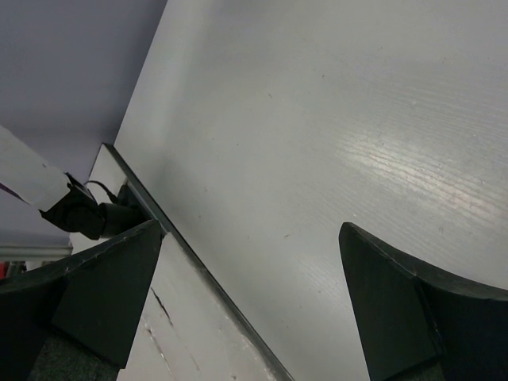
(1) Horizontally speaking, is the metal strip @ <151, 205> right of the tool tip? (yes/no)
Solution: no
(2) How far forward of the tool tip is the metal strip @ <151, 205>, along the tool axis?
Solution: Approximately 24.4 centimeters.
